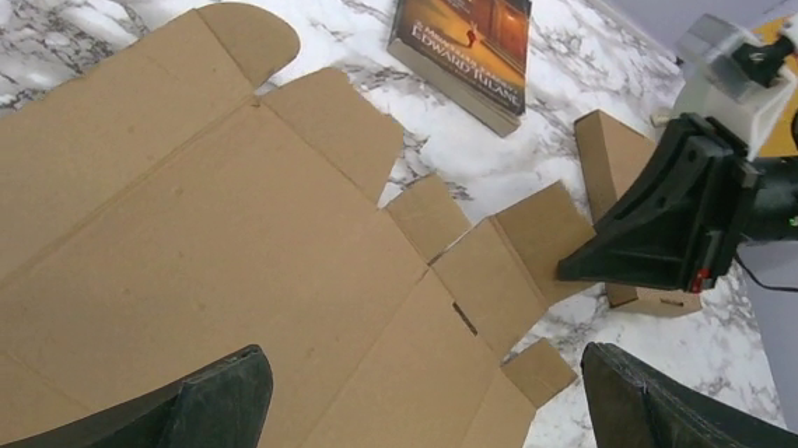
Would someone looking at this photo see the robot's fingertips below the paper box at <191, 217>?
yes
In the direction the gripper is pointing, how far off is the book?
41.6 centimeters
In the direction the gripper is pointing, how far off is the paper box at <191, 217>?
11.8 centimeters
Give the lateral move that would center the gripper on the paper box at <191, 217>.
left 12.1 centimeters
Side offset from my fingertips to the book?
right 2.2 centimeters
